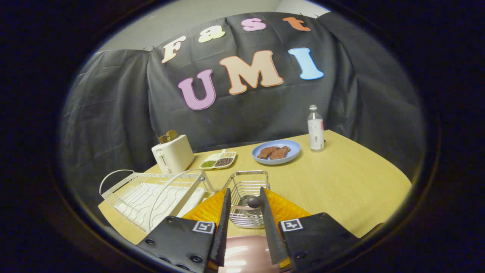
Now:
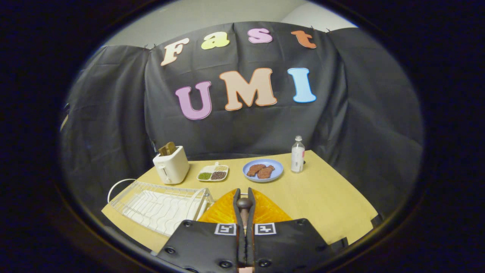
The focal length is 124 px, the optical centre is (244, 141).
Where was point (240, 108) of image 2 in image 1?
[245, 91]
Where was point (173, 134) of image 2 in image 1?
[179, 127]
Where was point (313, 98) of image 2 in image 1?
[321, 74]
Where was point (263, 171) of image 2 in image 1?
[277, 152]
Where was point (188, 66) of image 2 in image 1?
[188, 59]
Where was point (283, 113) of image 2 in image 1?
[292, 92]
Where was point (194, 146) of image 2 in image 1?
[201, 138]
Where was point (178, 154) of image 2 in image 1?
[179, 141]
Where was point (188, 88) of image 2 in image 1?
[190, 79]
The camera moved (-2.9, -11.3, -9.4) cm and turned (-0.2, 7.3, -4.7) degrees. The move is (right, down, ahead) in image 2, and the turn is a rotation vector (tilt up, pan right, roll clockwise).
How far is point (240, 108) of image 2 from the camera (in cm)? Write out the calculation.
Match in image 1: (245, 91)
Lens distortion: too large to triangulate
Depth ≈ 85.2 cm
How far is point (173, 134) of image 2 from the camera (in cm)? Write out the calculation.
Match in image 1: (179, 127)
Lens distortion: too large to triangulate
Depth ≈ 93.9 cm
